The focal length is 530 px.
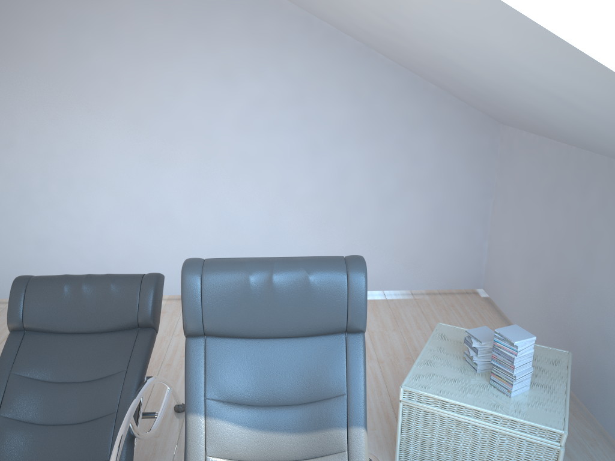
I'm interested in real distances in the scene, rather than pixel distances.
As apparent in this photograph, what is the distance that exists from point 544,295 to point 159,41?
10.9ft

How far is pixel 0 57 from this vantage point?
3971 mm

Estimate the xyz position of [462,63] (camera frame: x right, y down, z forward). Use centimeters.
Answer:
(73, -79, 251)

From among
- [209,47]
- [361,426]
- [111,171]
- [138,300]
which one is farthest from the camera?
[111,171]

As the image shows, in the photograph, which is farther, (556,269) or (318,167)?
(318,167)

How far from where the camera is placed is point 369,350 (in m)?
3.86

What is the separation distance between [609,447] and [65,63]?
14.4ft

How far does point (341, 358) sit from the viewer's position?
6.83 feet

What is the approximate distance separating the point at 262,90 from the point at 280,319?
98.9 inches

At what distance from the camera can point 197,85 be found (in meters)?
4.10

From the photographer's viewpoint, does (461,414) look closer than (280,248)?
Yes

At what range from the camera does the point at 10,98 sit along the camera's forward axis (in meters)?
4.06

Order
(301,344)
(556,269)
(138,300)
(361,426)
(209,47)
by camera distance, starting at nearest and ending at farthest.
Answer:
(361,426) < (301,344) < (138,300) < (556,269) < (209,47)

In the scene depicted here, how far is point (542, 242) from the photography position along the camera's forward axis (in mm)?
3675

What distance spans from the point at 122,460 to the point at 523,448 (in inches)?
68.8

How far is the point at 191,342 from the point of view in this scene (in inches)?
82.1

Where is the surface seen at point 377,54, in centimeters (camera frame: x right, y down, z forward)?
(54, -135, 410)

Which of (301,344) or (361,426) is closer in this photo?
(361,426)

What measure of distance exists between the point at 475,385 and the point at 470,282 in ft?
7.42

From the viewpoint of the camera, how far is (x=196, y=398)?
1988mm

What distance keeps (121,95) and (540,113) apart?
9.83ft

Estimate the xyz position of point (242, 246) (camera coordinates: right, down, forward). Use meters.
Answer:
(-0.55, 0.14, 4.53)

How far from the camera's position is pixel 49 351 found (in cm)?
259
